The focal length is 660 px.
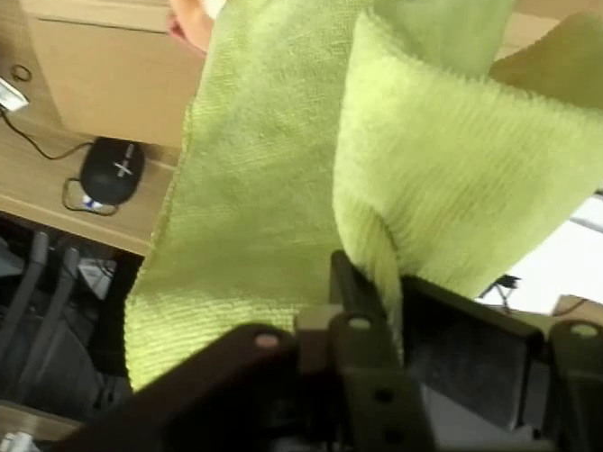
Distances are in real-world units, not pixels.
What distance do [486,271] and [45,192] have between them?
3.888 ft

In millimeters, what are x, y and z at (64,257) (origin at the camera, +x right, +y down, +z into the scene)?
(-1052, 142, 2868)

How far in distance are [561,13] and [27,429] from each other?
2.61 meters

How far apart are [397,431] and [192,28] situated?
37.0 cm

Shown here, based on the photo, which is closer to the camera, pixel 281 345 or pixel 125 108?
pixel 281 345

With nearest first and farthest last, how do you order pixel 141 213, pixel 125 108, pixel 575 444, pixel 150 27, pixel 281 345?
pixel 575 444 → pixel 281 345 → pixel 150 27 → pixel 125 108 → pixel 141 213

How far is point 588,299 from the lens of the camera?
1251 millimetres

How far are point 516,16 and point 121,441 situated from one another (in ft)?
1.53

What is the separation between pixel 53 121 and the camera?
1056 mm

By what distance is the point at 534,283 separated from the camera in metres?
1.21

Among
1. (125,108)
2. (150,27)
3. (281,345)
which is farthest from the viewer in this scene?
(125,108)

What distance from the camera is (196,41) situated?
0.42m

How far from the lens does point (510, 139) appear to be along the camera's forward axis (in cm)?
14.6

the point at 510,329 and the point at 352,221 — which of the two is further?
the point at 352,221

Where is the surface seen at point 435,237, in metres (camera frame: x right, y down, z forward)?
(0.032, 0.003, 0.159)

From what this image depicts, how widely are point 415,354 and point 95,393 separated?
3.16 m

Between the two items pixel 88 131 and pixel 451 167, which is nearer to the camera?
pixel 451 167

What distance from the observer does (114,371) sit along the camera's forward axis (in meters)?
2.60

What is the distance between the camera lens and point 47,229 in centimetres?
277.0

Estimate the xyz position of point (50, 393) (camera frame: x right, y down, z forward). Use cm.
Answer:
(-109.5, 73.4, 283.8)

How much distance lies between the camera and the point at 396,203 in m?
0.15

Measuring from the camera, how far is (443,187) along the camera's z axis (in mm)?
153

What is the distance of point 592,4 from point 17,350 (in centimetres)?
273.9
